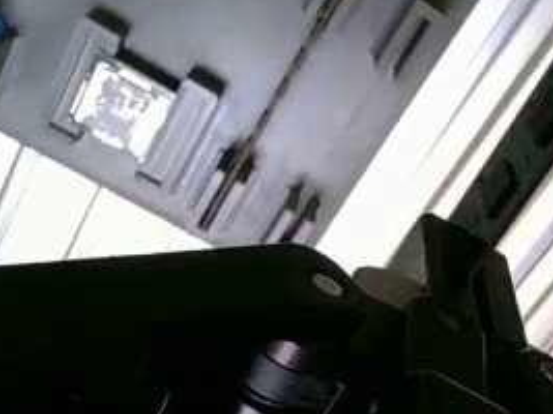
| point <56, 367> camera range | 0.080 m |
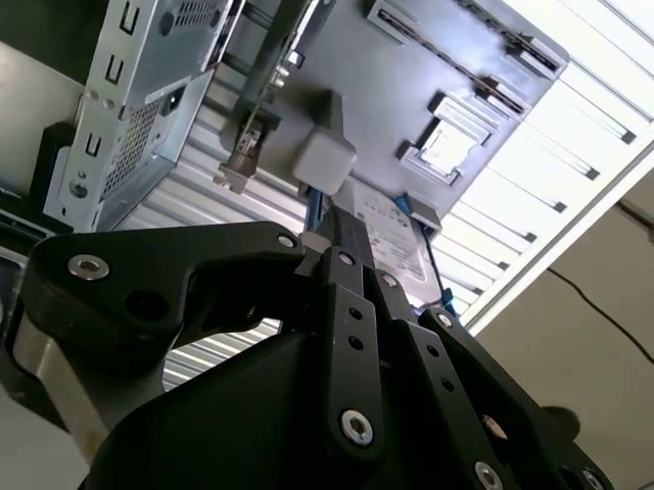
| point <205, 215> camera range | 0.398 m |
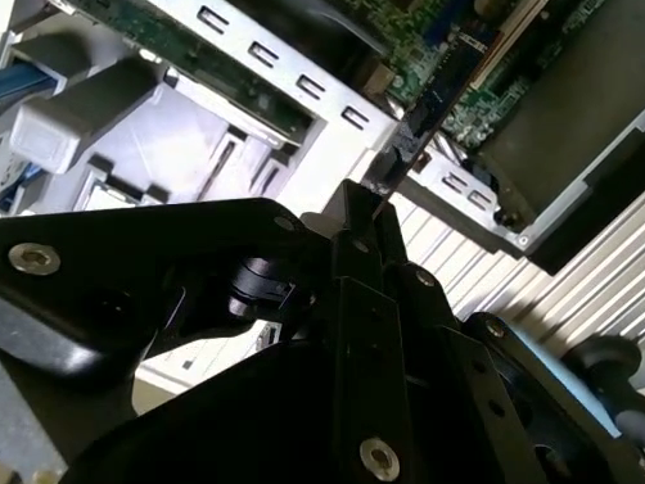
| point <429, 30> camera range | 0.337 m |
